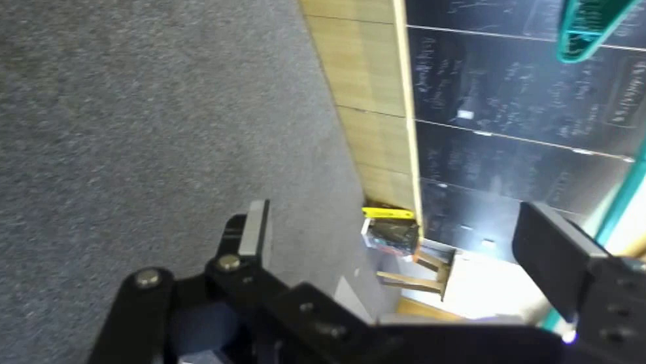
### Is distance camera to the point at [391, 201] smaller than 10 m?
Yes.

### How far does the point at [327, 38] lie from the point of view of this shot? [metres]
3.10 m.

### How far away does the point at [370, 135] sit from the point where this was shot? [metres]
4.12 m.

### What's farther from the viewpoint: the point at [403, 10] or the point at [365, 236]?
The point at [365, 236].

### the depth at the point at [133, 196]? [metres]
1.85 m.

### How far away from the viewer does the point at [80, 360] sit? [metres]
1.79 m.

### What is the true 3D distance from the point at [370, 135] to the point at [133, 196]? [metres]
2.62 m.

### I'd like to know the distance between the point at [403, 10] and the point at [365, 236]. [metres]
3.63 m.

